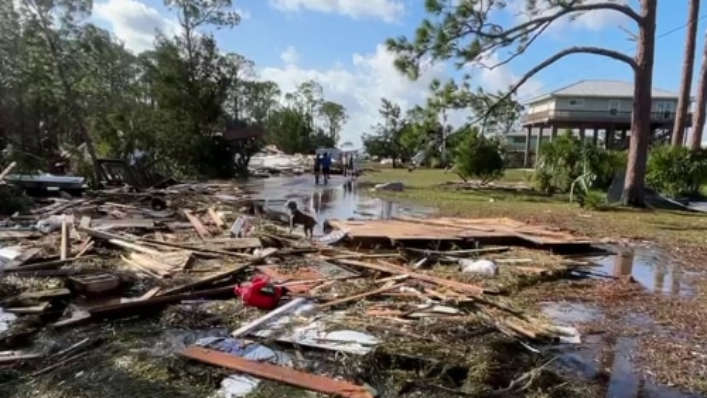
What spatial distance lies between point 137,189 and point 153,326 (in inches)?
666

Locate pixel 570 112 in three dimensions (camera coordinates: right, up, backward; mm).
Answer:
(18263, 7189, -47668)

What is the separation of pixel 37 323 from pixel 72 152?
23.5 m

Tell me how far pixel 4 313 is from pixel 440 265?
5.63 m

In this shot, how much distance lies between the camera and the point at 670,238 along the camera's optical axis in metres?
11.8

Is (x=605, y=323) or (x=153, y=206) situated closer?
(x=605, y=323)

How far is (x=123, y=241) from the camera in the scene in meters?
8.99

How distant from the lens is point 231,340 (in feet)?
16.2

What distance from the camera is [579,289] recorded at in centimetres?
734

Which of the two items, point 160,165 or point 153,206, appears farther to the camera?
point 160,165

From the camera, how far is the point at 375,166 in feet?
209

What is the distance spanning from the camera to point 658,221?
14786 mm

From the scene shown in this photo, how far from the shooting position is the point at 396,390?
13.4 feet

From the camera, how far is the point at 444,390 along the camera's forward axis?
395 centimetres

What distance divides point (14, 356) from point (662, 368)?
17.4ft

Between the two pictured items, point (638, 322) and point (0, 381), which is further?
point (638, 322)

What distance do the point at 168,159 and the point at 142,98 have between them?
9.92m

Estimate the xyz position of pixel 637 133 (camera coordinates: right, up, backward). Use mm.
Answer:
(8763, 1985, -17473)

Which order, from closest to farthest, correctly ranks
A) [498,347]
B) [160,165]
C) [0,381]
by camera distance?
[0,381] < [498,347] < [160,165]

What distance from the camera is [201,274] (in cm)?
744

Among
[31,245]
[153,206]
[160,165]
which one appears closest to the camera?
[31,245]

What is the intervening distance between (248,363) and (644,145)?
1676 cm

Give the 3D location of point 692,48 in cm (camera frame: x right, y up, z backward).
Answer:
(1273, 560, -2148)
